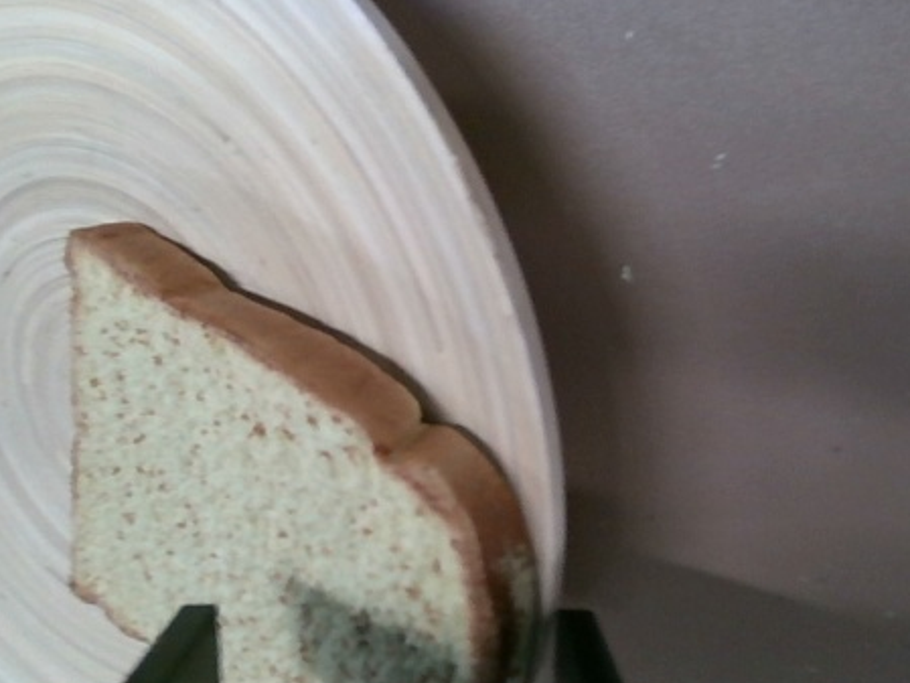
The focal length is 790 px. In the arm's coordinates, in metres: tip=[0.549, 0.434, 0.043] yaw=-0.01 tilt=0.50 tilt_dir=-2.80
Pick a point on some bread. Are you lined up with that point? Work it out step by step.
Bread: at (260, 473)
Spot straight below the gripper: (391, 641)
Gap right in the image ≈ -0.029 m
Gap up in the image ≈ 0.034 m
Image right, in the arm's axes = (cos(yaw), sin(yaw)) = (cos(-0.01), sin(-0.01)) = (1.000, -0.010)
Image up, in the arm's axes = (-sin(yaw), cos(yaw)) = (0.010, 1.000)
Move = gap right × image right + gap up × image up = -0.029 × (1.000, -0.010) + 0.034 × (0.010, 1.000) = (-0.029, 0.034) m
Goal = tip + move = (0.549, 0.434) + (-0.029, 0.034) = (0.520, 0.468) m
Distance to move = √((-0.029)² + 0.034²) = 0.045 m
Lined up (within 0.02 m)? 0.045 ≥ 0.02, so no
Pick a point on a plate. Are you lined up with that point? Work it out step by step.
Plate: at (39, 49)
Spot straight below the gripper: (391, 641)
Gap right in the image ≈ -0.104 m
Gap up in the image ≈ 0.122 m
Image right, in the arm's axes = (cos(yaw), sin(yaw)) = (cos(-0.01), sin(-0.01)) = (1.000, -0.010)
Image up, in the arm's axes = (-sin(yaw), cos(yaw)) = (0.010, 1.000)
Move = gap right × image right + gap up × image up = -0.104 × (1.000, -0.010) + 0.122 × (0.010, 1.000) = (-0.103, 0.123) m
Goal = tip + move = (0.549, 0.434) + (-0.103, 0.123) = (0.446, 0.557) m
Distance to move = √((-0.103)² + 0.123²) = 0.160 m
Lined up (within 0.02 m)? 0.160 ≥ 0.02, so no
